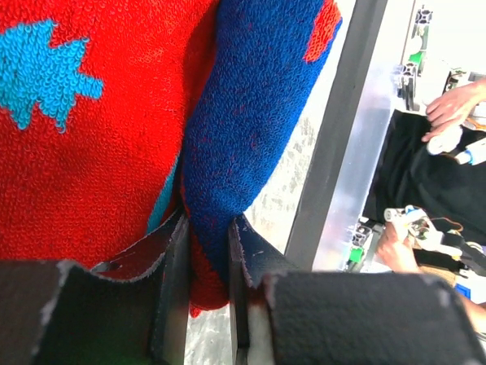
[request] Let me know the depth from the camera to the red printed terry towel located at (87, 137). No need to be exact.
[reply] 4 inches
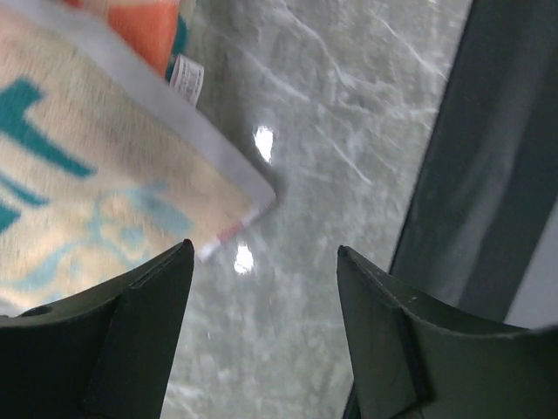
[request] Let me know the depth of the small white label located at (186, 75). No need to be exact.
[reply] 6 inches
